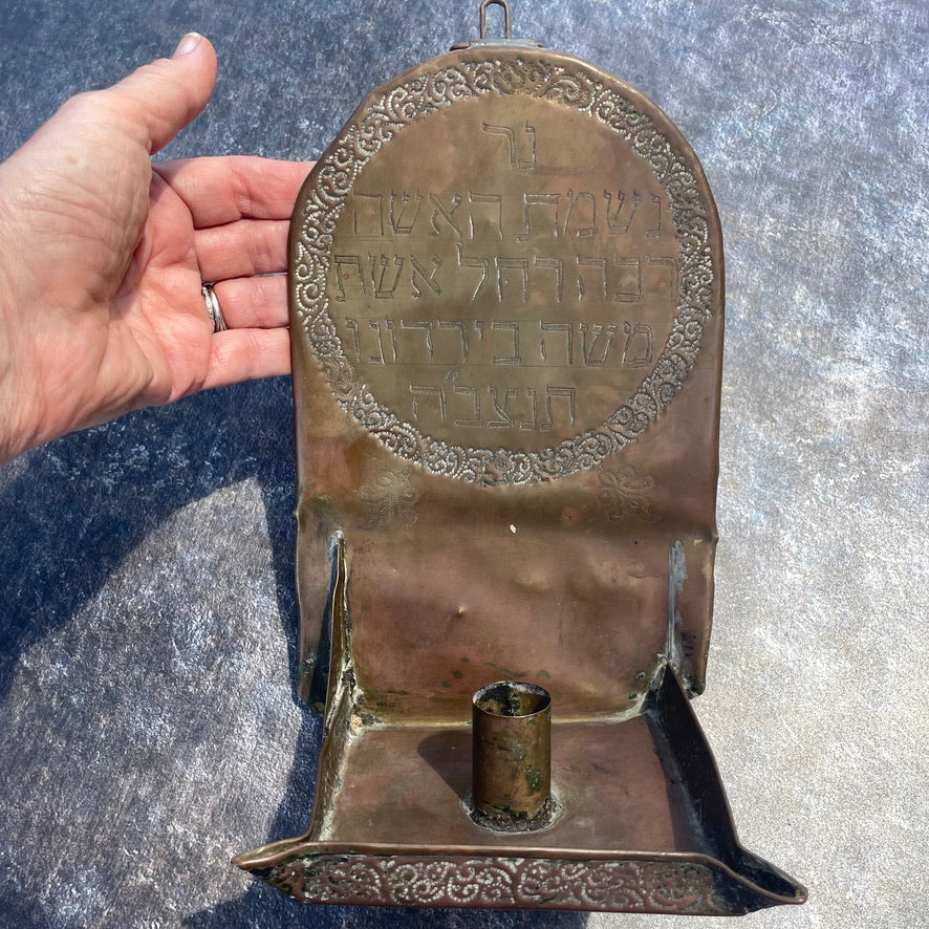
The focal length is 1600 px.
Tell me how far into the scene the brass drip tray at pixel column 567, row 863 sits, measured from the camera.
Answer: Around 443 millimeters.
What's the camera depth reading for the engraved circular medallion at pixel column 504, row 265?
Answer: Around 514 millimeters.
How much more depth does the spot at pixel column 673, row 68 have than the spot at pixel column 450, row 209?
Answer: Around 107 millimeters.
